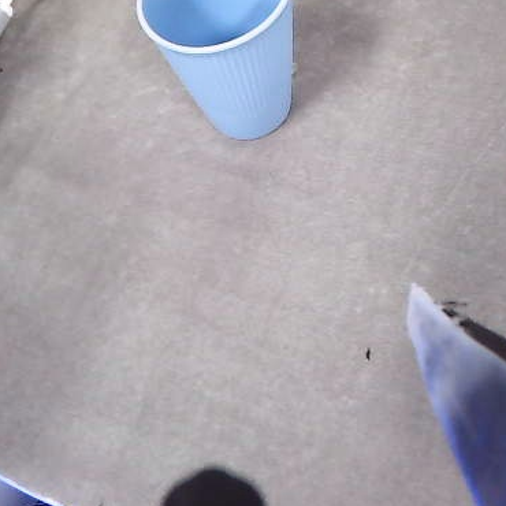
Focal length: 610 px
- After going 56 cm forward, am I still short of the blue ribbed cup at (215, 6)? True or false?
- False
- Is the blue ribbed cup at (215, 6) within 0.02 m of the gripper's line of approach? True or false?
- False
